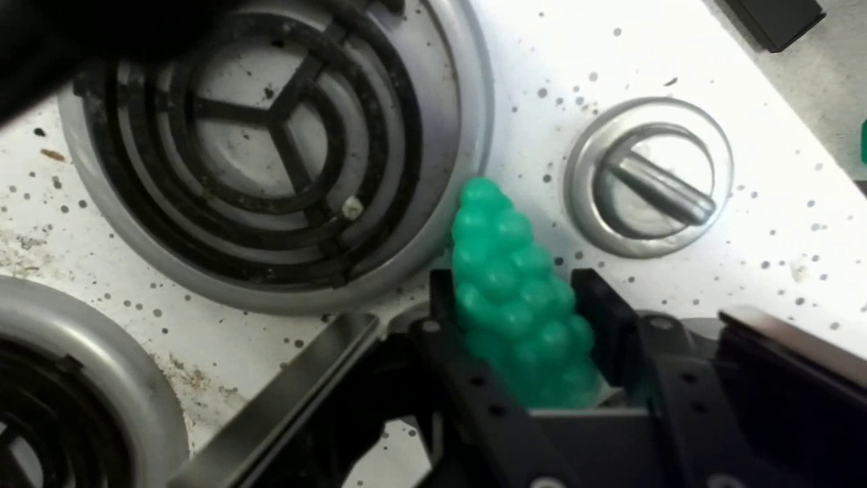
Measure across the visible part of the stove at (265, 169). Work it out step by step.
Actual size ≈ 12.7 cm
Opposite edges: (116, 228), (489, 81)
Apparent size = √((489 - 116)² + (228 - 81)²) = 401 px
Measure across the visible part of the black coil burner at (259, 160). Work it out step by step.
Actual size ≈ 9.6 cm
Opposite edges: (129, 211), (416, 100)
Apparent size = √((416 - 129)² + (211 - 100)²) = 308 px
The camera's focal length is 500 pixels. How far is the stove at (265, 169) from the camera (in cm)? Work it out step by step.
Depth = focal length · actual size / apparent size = 500 · 12.7 / 401 = 15.8 cm
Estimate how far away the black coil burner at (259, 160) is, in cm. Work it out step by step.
Depth = focal length · actual size / apparent size = 500 · 9.6 / 308 = 15.6 cm
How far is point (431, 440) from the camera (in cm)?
11.1
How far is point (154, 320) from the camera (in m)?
0.181
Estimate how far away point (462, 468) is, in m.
0.083
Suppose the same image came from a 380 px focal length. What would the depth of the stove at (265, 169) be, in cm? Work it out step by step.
Depth = focal length · actual size / apparent size = 380 · 12.7 / 401 = 12.0 cm
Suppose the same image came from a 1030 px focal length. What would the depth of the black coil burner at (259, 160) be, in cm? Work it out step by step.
Depth = focal length · actual size / apparent size = 1030 · 9.6 / 308 = 32.1 cm
